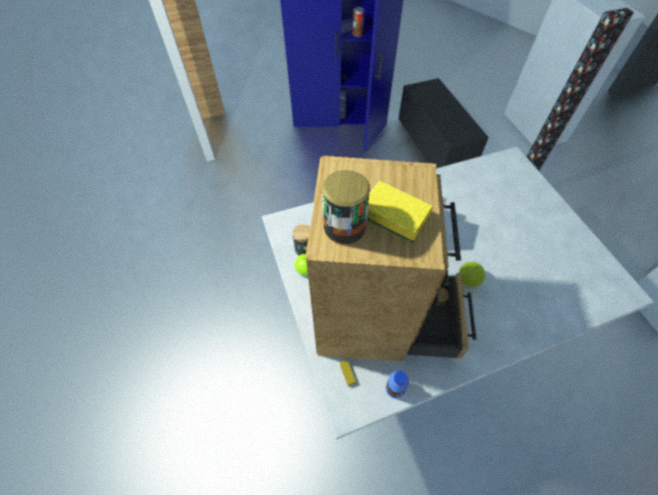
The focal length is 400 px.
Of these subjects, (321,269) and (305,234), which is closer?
(321,269)

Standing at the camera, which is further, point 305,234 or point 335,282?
point 305,234

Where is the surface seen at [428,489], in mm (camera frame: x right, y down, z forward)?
(368, 887, 1481)

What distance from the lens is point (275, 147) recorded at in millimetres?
2469

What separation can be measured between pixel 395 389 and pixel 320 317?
27.1 centimetres

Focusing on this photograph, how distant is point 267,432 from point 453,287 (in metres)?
0.985

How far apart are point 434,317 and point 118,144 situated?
7.348 ft

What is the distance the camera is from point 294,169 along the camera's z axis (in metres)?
2.367

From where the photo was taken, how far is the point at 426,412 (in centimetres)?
162.4

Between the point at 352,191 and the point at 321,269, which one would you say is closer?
the point at 352,191

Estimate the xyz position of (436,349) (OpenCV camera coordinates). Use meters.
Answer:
(0.273, 0.258, 1.009)

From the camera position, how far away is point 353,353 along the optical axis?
1035mm

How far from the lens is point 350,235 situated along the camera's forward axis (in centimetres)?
65.8

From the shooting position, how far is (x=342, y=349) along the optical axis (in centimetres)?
101.7

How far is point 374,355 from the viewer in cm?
103.5

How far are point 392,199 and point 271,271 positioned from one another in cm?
137.0

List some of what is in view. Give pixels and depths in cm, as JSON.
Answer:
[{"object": "jar", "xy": [301, 238], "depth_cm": 115.7}, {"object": "can", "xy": [345, 206], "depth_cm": 59.3}, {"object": "sponge", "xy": [397, 211], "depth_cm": 68.1}, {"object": "bottle", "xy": [396, 384], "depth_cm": 94.2}]

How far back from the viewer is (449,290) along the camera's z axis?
3.701 ft
